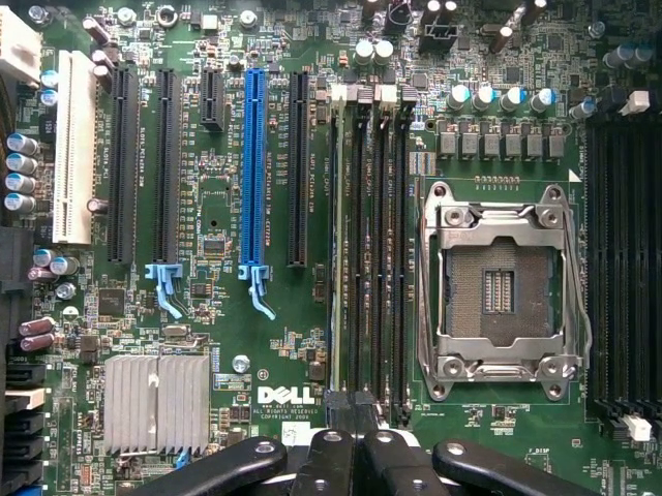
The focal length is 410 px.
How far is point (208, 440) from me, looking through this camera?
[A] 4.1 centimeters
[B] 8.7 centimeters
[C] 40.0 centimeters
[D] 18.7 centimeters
D
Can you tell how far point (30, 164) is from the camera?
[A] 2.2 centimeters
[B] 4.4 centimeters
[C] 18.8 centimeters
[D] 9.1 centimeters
C
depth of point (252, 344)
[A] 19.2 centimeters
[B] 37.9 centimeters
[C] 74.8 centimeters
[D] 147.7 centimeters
A
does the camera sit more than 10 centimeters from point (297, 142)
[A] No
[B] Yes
B
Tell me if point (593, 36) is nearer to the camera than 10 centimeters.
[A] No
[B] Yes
A
